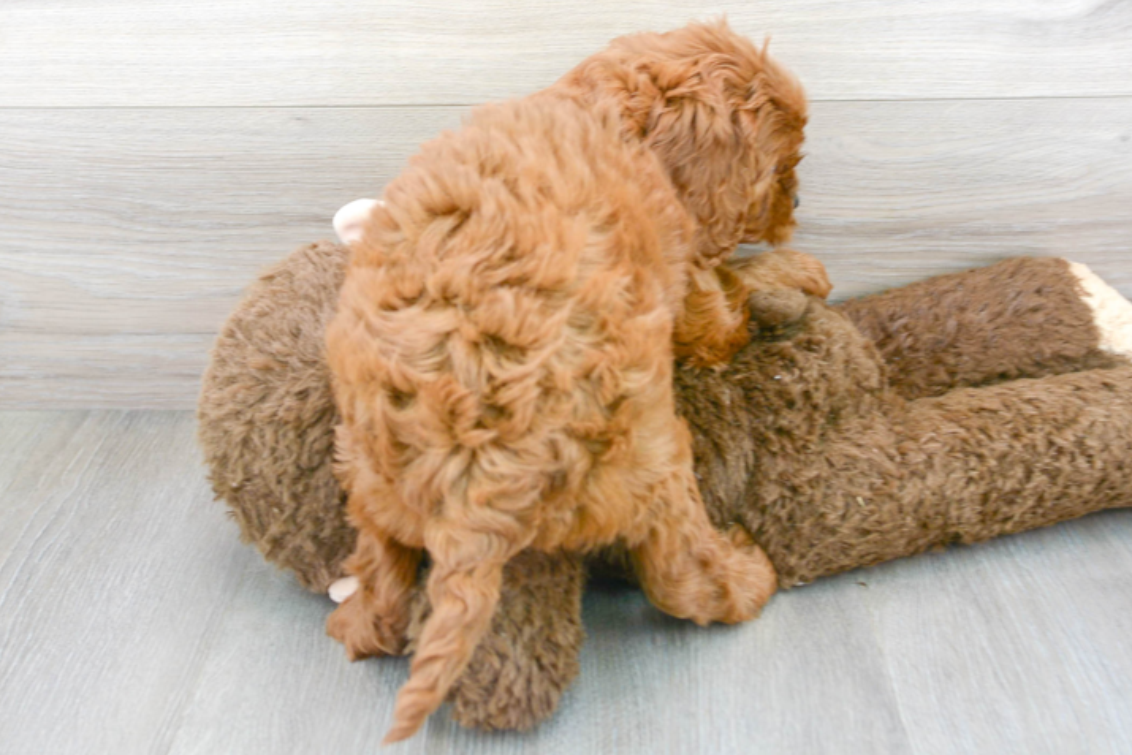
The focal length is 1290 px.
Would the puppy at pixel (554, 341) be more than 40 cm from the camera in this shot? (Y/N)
Y.

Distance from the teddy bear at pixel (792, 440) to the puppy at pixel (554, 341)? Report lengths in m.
0.210 m.

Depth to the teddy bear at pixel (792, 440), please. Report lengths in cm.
73.4 cm.

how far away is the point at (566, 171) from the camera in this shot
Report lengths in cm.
62.7 cm.

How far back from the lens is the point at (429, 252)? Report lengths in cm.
60.2 cm.

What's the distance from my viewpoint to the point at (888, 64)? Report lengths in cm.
81.2 cm.

